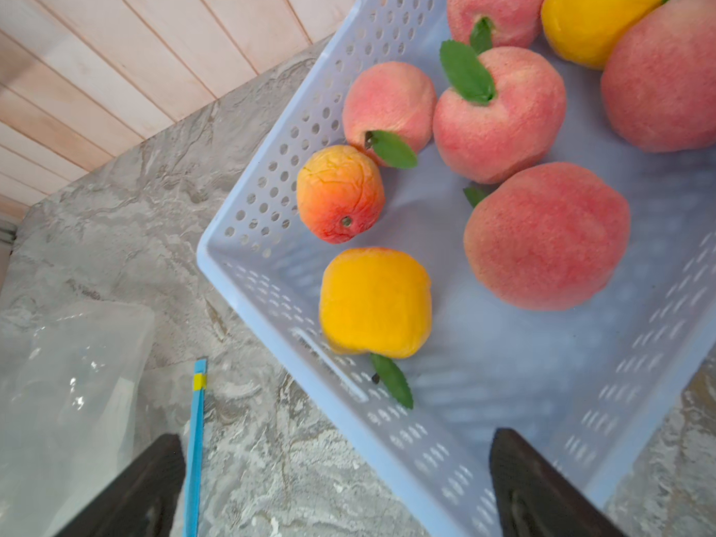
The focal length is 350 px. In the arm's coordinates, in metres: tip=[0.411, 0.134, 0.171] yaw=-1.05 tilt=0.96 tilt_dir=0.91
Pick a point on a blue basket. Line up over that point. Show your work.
Blue basket: at (580, 375)
Where the gripper would land: (445, 430)
Gap right in the image: about 0.077 m
Gap up in the image: about 0.027 m
Image right, in the arm's axes = (cos(yaw), sin(yaw)) = (cos(-1.05), sin(-1.05)) = (0.498, -0.867)
Image up, in the arm's axes = (-sin(yaw), cos(yaw)) = (0.867, 0.498)
Move = gap right * image right + gap up * image up = 0.077 * (0.498, -0.867) + 0.027 * (0.867, 0.498) = (0.062, -0.053) m
New position = tip + move = (0.411, 0.134) + (0.062, -0.053) = (0.473, 0.081) m
Distance to move = sqrt(0.062^2 + (-0.053)^2) = 0.082 m
Lined up already (within 0.02 m)? 0.082 >= 0.02, so no
